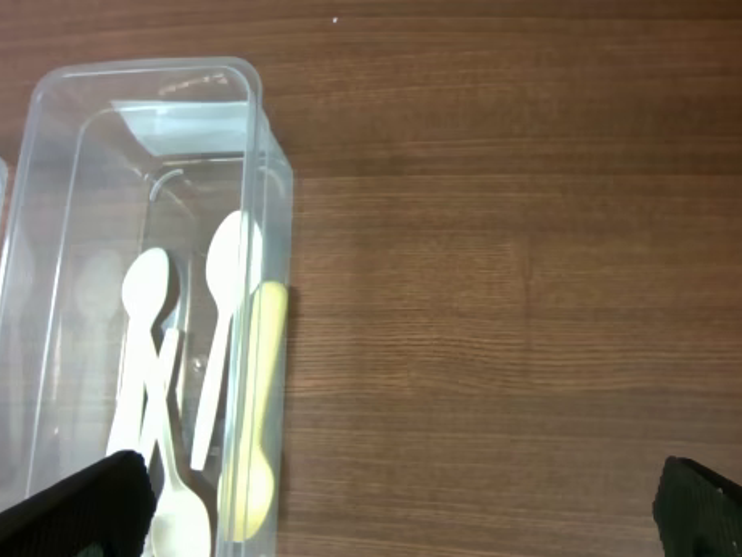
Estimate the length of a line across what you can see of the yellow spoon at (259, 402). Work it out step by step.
Physical span: about 15.7 cm
Edges: (239, 542), (277, 282)
Span in pixels = sqrt((277 - 239)^2 + (542 - 282)^2) = 263 px
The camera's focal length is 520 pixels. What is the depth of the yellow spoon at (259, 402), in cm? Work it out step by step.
Distance from the camera = focal length * physical span / span in pixels = 520 * 15.7 / 263 = 31.0 cm
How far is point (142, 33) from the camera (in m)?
0.411
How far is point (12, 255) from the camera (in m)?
0.278
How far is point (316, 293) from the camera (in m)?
0.352
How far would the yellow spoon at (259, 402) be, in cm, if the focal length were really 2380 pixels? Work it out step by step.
Distance from the camera = focal length * physical span / span in pixels = 2380 * 15.7 / 263 = 142.1 cm
